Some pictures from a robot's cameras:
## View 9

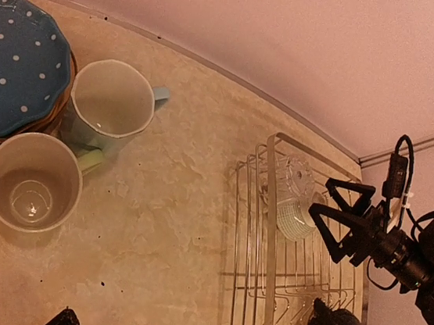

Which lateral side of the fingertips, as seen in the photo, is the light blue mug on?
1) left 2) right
1
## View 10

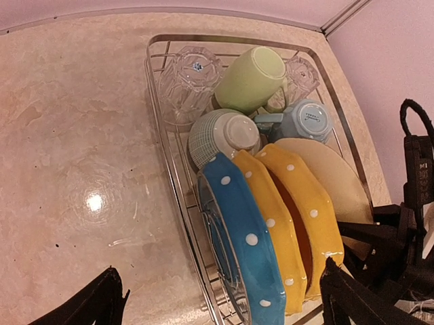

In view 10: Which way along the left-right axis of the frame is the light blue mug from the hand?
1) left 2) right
2
